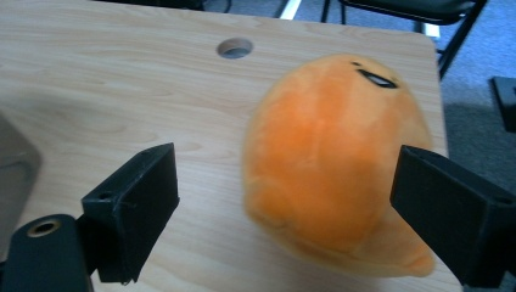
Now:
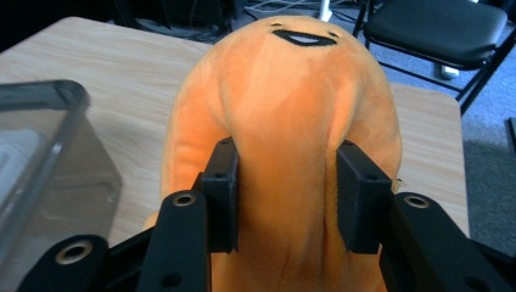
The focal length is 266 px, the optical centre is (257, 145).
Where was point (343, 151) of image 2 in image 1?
on the gripper
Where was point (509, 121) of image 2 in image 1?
[492, 80]
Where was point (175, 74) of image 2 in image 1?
[116, 40]
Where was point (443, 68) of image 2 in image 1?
[424, 30]
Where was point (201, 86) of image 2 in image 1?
moved
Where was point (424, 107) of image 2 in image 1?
[395, 49]
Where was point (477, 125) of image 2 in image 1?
[461, 87]
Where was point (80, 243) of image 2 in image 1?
on the gripper
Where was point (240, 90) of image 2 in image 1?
moved
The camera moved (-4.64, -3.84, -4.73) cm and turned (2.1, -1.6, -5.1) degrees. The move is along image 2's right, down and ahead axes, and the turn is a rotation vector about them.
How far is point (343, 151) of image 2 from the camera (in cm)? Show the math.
In image 1: it moves with the camera, so can't triangulate
Depth ≈ 8.8 cm
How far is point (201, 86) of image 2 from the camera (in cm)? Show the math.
In image 1: it moved, so can't triangulate
Depth ≈ 10.5 cm
